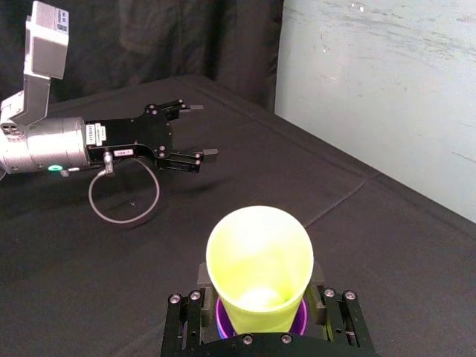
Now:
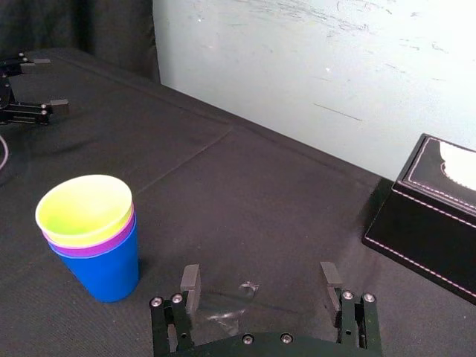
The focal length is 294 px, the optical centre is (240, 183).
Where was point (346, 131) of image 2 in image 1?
out of view
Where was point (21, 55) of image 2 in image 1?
[180, 102]
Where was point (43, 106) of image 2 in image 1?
[197, 156]
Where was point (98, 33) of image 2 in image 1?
[223, 61]
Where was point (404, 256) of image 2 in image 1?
out of view
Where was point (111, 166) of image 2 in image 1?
hidden
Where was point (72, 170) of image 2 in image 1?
[207, 213]
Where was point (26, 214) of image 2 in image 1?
[169, 258]
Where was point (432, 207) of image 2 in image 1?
out of view
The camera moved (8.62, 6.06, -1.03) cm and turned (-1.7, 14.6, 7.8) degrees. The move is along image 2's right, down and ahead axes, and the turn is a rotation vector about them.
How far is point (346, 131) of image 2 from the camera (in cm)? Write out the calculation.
Same point in image 1: out of view, so can't triangulate
Estimated depth ≈ 71.1 cm
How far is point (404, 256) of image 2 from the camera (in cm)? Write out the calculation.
Same point in image 1: out of view, so can't triangulate
Estimated depth ≈ 31.3 cm
